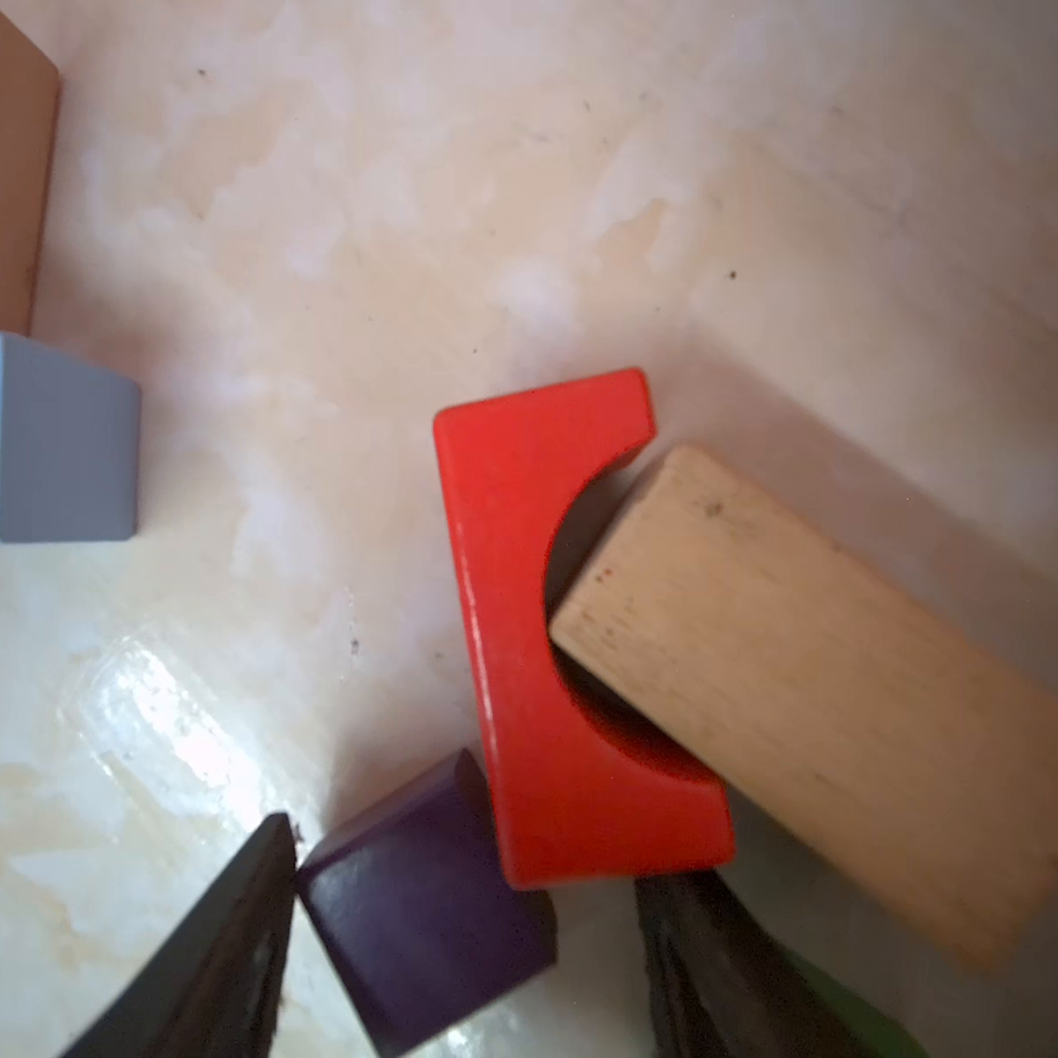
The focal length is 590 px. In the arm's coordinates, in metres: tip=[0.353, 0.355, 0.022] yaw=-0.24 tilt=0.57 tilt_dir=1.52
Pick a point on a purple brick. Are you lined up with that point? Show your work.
Purple brick: pixel (434, 938)
Spot straight below the gripper: (462, 846)
Gap right in the image ≈ -0.003 m
Gap up in the image ≈ -0.006 m
Image right, in the arm's axes = (cos(yaw), sin(yaw)) = (cos(-0.24), sin(-0.24)) = (0.971, -0.238)
Image up, in the arm's axes = (-sin(yaw), cos(yaw)) = (0.238, 0.971)
Move = gap right * image right + gap up * image up = -0.003 * (0.971, -0.238) + (-0.006) * (0.238, 0.971) = (-0.004, -0.005) m
New position = tip + move = (0.353, 0.355) + (-0.004, -0.005) = (0.349, 0.350) m
Length of the move = sqrt((-0.004)^2 + (-0.005)^2) = 0.006 m
Lined up (within 0.02 m)? 0.006 < 0.02, so yes
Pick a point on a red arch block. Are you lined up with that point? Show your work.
Red arch block: pixel (610, 802)
Spot straight below the gripper: (462, 846)
Gap right in the image ≈ 0.021 m
Gap up in the image ≈ 0.015 m
Image right, in the arm's axes = (cos(yaw), sin(yaw)) = (cos(-0.24), sin(-0.24)) = (0.971, -0.238)
Image up, in the arm's axes = (-sin(yaw), cos(yaw)) = (0.238, 0.971)
Move = gap right * image right + gap up * image up = 0.021 * (0.971, -0.238) + 0.015 * (0.238, 0.971) = (0.024, 0.010) m
New position = tip + move = (0.353, 0.355) + (0.024, 0.010) = (0.377, 0.365) m
Length of the move = sqrt(0.024^2 + 0.010^2) = 0.026 m
Lined up (within 0.02 m)? 0.026 >= 0.02, so no
